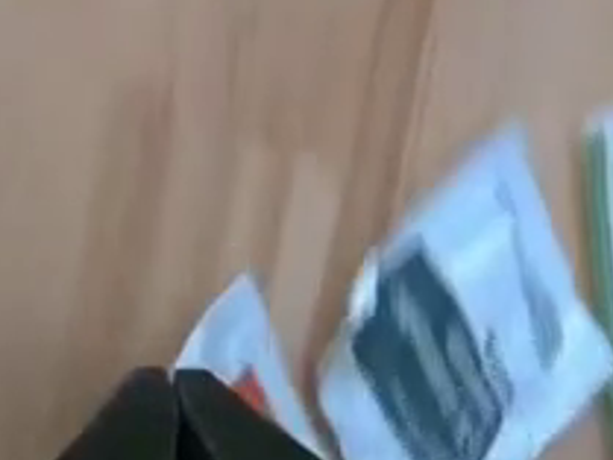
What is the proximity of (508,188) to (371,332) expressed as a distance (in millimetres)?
38

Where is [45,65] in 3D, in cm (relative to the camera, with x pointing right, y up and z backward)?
(-3.0, 1.9, -10.7)

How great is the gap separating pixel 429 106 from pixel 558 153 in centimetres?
3.3

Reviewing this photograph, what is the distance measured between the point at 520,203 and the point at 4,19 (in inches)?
3.72

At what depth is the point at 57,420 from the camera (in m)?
0.108

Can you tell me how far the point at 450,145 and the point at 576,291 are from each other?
0.130ft

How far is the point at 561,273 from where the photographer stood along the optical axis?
0.174 m

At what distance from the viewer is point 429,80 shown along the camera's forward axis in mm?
153

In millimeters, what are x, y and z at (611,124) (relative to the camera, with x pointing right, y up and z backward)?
(52, 18, -185)

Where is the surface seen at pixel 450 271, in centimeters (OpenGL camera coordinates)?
(2.1, -0.6, -15.4)

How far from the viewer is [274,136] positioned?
131 mm

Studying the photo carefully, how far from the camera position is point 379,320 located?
14.4cm

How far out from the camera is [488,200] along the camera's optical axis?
0.161m

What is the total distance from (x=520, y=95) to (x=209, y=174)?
6.6 cm

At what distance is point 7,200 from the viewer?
104 millimetres

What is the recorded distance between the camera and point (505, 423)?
0.164m

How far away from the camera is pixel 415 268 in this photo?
14.9 cm
